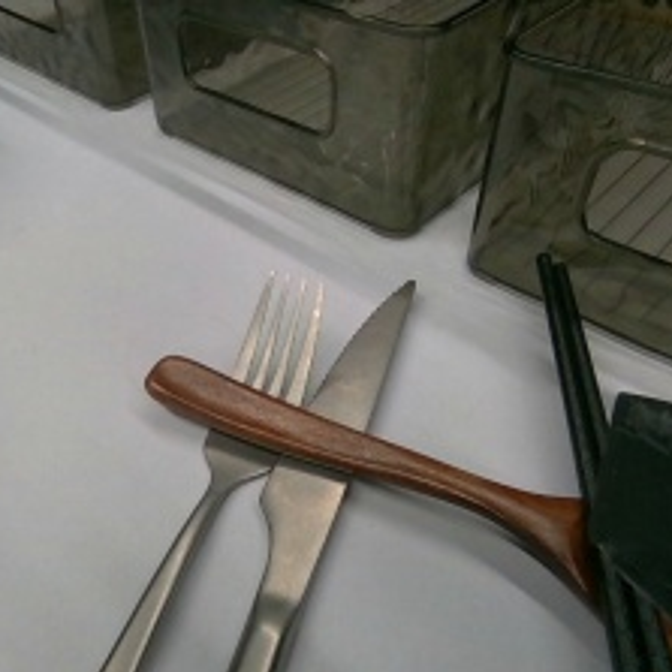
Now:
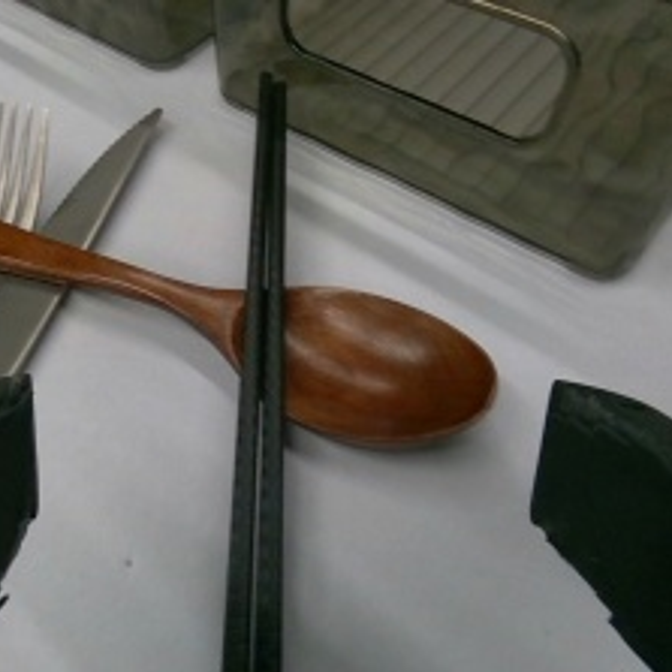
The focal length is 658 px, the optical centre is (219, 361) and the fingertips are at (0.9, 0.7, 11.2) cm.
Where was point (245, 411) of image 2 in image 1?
[623, 667]
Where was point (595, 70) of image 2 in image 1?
out of view
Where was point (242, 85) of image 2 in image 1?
[492, 259]
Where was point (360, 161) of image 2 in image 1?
[651, 350]
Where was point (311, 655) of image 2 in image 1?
out of view
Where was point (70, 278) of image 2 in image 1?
[362, 469]
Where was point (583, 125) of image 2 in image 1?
out of view
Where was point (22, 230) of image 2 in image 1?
[299, 409]
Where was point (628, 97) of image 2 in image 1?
out of view
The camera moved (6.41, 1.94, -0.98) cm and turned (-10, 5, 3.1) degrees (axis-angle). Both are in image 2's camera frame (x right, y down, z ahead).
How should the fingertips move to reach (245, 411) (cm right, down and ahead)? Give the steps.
Same point in image 1: (623, 667)
Lens distortion: small
With the camera's turn undone = (623, 667) rotated by (10, -5, -3.1) degrees = (539, 508)
Disparity in x = 539 − 245 = 294 px
Pixels from centre = 539 − 219 = 320 px
Depth = (focal length × move right − pixels from centre × move ahead) / disparity = (658 × 6.41 − 320 × (-0.98)) / 294 = (4217.78 − (-313.6)) / 294 = 4531.38 / 294 = 15.4 cm
Right of the camera = (x − centre x) × depth / focal length = (245 − 219) × 15.4 / 658 = 0.6 cm
Down from the camera = (y − centre y) × depth / focal length = (411 − 361) × 15.4 / 658 = 1.2 cm
Offset = (right, down, depth) − fingertips = (0.6, 1.2, 15.4) − (0.9, 0.7, 11.2) = (-0.3, 0.5, 4.2) cm
Would closing now pinch that exact spot? no
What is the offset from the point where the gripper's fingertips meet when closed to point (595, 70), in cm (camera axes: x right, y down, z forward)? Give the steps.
Same point in image 1: out of view, so can't triangulate
Depth ≈ 14.5 cm
Right of the camera = (x − centre x) × depth / focal length = (595 − 219) × 14.5 / 658 = 8.3 cm
Down from the camera = (y − centre y) × depth / focal length = (70 − 361) × 14.5 / 658 = -6.4 cm
Offset = (right, down, depth) − fingertips = (8.3, -6.4, 14.5) − (0.9, 0.7, 11.2) = (7.4, -7.1, 3.3) cm
Would closing now pinch that exact spot? no
